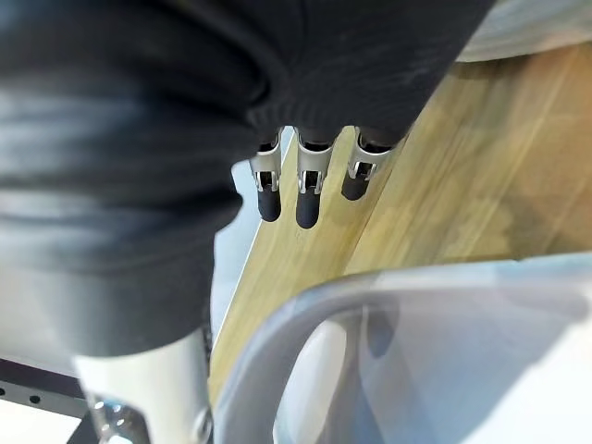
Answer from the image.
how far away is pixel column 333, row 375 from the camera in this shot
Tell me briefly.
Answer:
17.2 cm or so.
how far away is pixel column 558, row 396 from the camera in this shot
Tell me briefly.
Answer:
8.4 cm or so.
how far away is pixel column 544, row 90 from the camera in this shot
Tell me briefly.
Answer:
9.5 cm or so.
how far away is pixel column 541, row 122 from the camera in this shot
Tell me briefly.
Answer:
9.5 cm or so.
